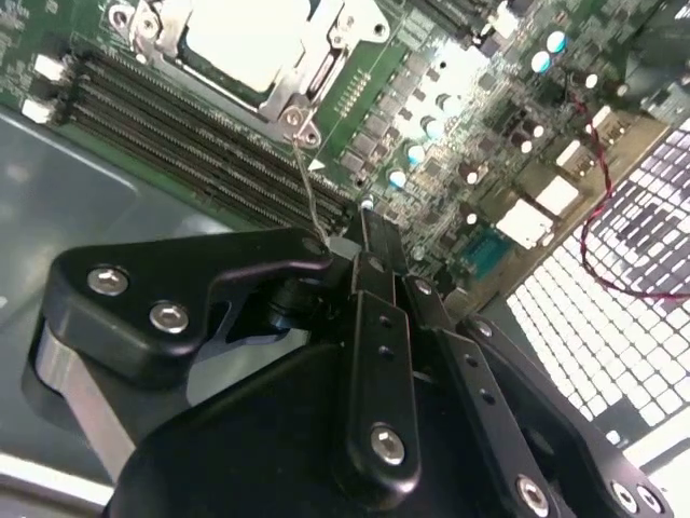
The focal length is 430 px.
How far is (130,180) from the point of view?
0.694 feet

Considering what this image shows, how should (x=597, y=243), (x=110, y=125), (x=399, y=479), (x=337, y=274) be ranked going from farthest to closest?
1. (x=110, y=125)
2. (x=597, y=243)
3. (x=337, y=274)
4. (x=399, y=479)

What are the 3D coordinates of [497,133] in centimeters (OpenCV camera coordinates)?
(7.6, -6.1, 20.9)

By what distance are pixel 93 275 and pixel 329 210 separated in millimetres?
160

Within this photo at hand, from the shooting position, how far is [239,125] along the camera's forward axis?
203 millimetres

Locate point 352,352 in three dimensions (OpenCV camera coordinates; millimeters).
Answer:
(2, 18, 81)

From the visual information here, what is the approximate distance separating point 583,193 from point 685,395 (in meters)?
0.101

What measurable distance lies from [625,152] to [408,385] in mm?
171

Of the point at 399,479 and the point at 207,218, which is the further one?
the point at 207,218

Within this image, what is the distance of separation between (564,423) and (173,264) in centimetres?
8.8

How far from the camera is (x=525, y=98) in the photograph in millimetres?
200

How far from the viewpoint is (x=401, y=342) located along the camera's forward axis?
8.9cm

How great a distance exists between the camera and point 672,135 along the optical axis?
17.1cm

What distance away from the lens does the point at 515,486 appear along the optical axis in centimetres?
6.4

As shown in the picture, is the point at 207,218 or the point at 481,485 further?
the point at 207,218

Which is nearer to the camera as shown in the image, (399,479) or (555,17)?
(399,479)

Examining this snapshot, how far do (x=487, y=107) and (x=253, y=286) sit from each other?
0.159 meters

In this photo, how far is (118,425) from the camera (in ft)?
0.205

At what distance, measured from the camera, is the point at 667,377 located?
0.131m

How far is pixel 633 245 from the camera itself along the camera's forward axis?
162mm

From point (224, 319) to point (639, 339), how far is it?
13.7cm

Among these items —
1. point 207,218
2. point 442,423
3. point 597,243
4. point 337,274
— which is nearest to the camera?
point 442,423

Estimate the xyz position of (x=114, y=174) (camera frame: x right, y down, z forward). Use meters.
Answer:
(-0.113, -0.041, 0.209)
